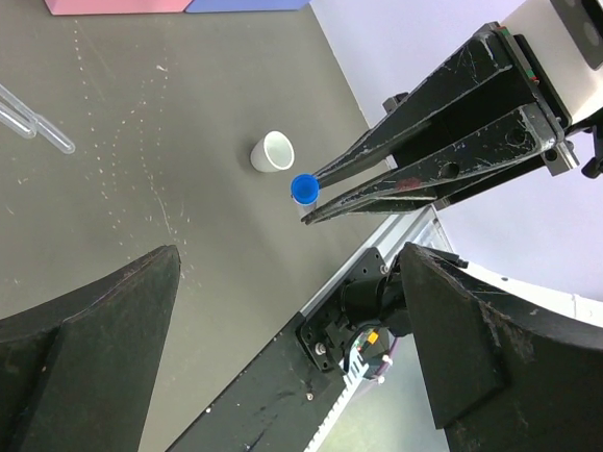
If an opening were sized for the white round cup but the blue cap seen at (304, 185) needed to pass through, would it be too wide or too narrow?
Too wide
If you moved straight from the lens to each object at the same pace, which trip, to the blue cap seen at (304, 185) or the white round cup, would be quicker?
The blue cap
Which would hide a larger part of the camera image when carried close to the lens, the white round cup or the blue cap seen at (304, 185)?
The white round cup
